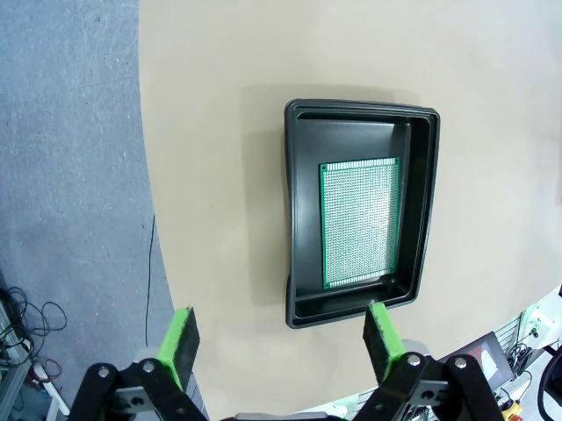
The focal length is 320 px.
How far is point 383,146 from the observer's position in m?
0.27

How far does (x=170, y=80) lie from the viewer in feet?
0.69

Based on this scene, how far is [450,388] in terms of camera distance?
0.08 metres

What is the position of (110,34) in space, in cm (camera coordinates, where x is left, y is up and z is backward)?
(60.9, 64.0, -87.5)

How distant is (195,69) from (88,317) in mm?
1326

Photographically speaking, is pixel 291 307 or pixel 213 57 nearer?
pixel 213 57

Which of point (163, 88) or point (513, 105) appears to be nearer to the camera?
point (163, 88)

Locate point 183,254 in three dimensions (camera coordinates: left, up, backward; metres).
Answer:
(0.080, -0.033, -0.250)

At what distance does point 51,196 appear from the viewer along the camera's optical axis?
97.4 centimetres

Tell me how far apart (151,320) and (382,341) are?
132.1 centimetres

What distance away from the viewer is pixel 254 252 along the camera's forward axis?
26.7 cm

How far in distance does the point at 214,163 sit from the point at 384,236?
0.17m

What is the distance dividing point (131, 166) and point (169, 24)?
3.103 ft

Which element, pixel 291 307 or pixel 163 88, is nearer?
pixel 163 88

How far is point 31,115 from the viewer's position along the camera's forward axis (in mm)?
870

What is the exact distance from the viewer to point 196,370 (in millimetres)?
287

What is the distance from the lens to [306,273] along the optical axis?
28.4 cm

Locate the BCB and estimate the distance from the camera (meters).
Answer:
(360, 224), 0.287 meters
